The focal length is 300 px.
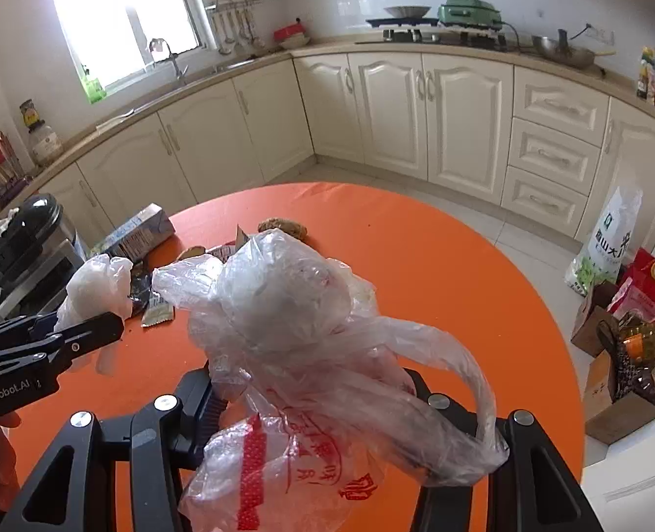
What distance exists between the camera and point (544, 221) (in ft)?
3.666

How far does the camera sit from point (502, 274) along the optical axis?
0.231m

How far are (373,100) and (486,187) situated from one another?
698 millimetres

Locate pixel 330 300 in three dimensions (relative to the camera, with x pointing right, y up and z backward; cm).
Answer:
(0.1, -0.9, -8.4)

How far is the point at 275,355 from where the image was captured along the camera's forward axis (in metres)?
0.080

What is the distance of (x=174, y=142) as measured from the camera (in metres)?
1.215

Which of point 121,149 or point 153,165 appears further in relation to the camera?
point 153,165

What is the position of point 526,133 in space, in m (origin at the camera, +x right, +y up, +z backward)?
(0.825, 0.530, -0.945)

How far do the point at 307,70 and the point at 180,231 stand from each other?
1.543 metres

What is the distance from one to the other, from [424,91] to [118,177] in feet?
4.681

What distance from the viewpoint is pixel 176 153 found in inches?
49.14

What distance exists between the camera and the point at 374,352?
0.085 meters

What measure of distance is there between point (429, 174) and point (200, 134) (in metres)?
1.171

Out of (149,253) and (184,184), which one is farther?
(184,184)

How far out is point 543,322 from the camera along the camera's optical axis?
0.190 meters

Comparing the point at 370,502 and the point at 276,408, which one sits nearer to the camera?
the point at 276,408

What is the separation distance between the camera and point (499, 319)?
0.202 metres
